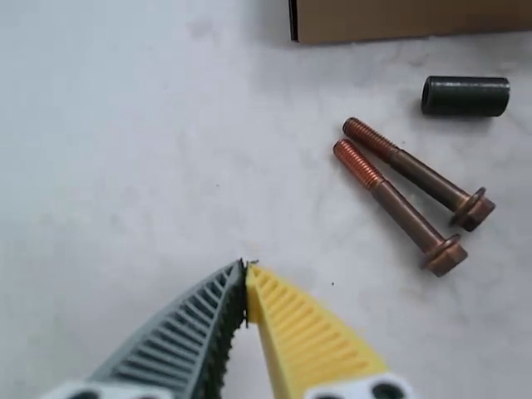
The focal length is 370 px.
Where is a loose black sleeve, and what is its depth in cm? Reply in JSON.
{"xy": [465, 96], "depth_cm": 17.5}
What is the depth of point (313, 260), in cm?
16.7
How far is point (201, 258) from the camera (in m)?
0.17
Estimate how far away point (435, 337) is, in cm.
15.0
